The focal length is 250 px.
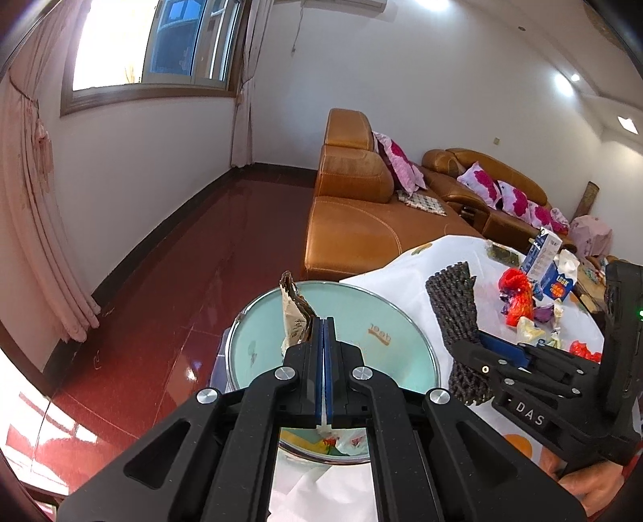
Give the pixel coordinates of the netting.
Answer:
(456, 317)

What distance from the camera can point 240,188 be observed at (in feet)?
7.278

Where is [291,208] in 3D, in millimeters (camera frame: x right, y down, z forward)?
(-248, -458, 2009)

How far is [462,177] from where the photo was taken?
6.779 ft

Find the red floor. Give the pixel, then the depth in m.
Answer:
(181, 261), 1.221 m

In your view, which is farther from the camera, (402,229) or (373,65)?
(373,65)

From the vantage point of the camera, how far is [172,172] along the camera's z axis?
1.266 meters

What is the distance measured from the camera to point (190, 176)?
1517 millimetres

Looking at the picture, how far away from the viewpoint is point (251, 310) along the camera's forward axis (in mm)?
259

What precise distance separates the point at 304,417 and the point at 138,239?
141.6 cm

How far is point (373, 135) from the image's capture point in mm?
1400

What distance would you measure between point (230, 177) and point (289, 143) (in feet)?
2.375

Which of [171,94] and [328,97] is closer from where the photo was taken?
[171,94]

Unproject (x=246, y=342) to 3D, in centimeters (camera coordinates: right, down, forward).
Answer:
(-8.4, 8.7, 25.8)

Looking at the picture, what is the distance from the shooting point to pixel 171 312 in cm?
93.0

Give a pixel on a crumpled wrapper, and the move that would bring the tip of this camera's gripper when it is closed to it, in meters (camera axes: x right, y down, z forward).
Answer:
(296,321), offset (-0.013, -0.005, -0.006)

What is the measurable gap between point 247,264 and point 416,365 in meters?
1.192

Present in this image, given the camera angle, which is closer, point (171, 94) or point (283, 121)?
point (171, 94)

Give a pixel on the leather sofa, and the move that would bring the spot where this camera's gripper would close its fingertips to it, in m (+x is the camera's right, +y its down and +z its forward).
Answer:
(354, 225), offset (0.128, -0.188, 0.844)

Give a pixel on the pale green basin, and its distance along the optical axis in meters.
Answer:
(354, 309), 0.329 meters

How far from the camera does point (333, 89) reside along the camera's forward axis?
2.085m

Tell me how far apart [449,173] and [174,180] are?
7.947 feet
